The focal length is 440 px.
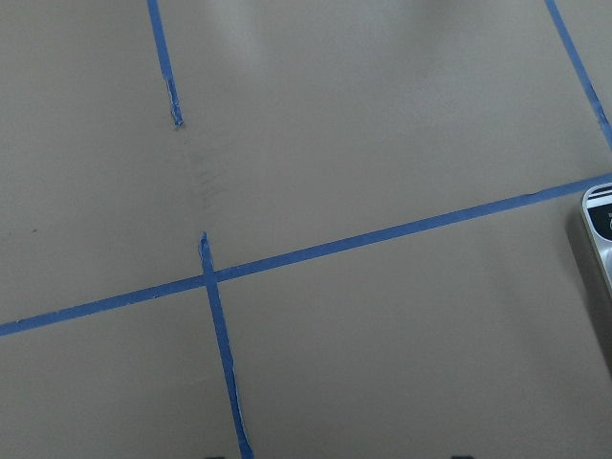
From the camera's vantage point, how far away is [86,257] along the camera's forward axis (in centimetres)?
39.6

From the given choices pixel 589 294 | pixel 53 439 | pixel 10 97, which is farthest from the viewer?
pixel 10 97

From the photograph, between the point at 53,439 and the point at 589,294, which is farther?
the point at 589,294

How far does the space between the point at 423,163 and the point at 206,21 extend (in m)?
0.260

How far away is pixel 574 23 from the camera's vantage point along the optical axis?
452 mm

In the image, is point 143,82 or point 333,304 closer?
point 333,304

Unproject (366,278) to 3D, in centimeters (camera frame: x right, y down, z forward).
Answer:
(5.4, 4.2, 39.6)

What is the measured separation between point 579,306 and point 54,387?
45.8cm

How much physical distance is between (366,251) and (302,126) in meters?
0.135

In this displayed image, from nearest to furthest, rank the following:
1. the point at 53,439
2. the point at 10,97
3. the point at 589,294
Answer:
the point at 53,439 < the point at 589,294 < the point at 10,97

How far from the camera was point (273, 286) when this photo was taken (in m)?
0.393

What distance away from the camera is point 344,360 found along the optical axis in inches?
15.00

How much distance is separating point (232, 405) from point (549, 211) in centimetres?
33.2

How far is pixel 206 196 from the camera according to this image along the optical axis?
41.0cm

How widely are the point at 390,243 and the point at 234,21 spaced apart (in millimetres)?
272

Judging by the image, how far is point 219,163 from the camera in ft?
1.368

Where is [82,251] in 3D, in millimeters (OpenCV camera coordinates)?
(-200, 18, 397)

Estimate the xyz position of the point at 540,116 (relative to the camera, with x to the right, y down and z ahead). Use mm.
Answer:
(227, -113, 431)

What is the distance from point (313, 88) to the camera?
0.434 metres

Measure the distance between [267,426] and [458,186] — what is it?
0.272 m

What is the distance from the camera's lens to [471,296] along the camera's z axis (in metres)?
0.393

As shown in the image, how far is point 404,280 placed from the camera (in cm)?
39.6
